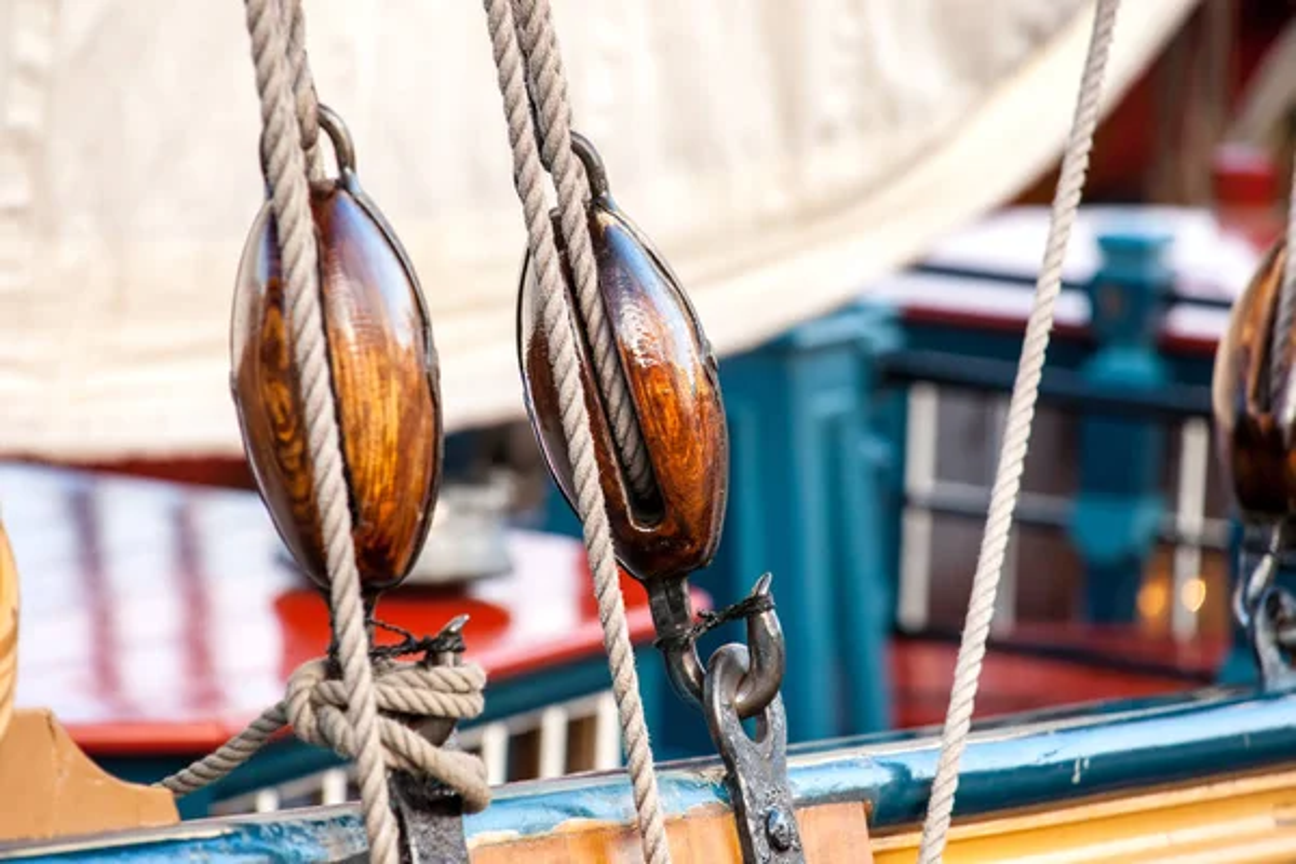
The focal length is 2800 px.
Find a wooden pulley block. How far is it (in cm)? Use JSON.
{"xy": [361, 381], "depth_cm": 139.1}
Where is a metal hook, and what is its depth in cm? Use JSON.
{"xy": [687, 646], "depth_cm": 151.9}
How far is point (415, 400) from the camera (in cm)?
141.0
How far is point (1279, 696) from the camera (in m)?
1.834
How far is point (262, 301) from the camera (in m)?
1.375
